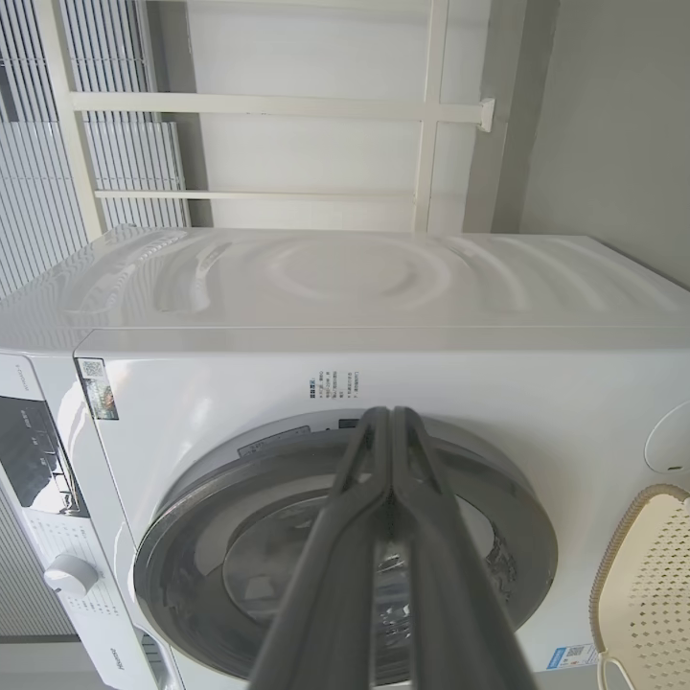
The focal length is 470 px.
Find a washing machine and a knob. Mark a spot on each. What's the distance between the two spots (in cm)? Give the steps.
Washing machine: pixel (175, 370), depth ≈ 40.3 cm
Knob: pixel (69, 576), depth ≈ 50.5 cm
Offset in the image plane ≈ 28.3 cm
Depth offset = 50.5 - 40.3 = 10.2 cm
Total distance = √(offset in the image plane² + depth offset²) = √(28.3² + 10.2²) = 30.1 cm
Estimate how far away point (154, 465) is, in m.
0.448
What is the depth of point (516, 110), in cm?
99.8
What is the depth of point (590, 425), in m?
0.474
